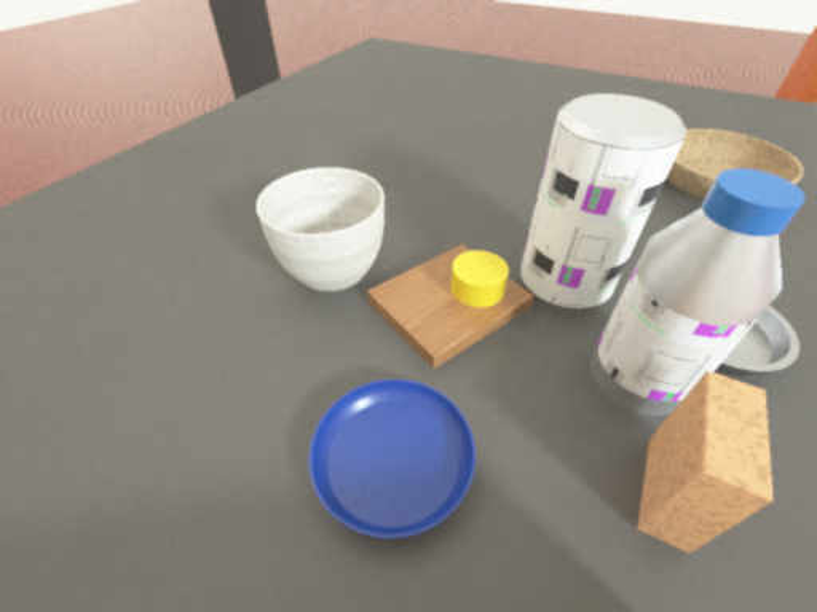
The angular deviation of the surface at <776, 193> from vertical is 90 degrees.
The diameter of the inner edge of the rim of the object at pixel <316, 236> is 3.2 inches.
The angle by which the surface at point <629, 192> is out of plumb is 0 degrees.
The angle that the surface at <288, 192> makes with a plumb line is 2 degrees.
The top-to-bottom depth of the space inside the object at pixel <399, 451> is 0.4 inches.
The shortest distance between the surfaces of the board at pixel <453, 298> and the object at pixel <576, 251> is 0.3 inches.
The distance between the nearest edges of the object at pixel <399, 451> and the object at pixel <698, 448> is 3.1 inches.
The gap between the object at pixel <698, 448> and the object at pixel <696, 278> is 0.6 inches.
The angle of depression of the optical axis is 45 degrees.
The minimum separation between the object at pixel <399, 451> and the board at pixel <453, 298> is 0.9 inches.
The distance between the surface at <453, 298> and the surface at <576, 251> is 3.2 inches.
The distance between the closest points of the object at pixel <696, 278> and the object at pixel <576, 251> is 1.1 inches.
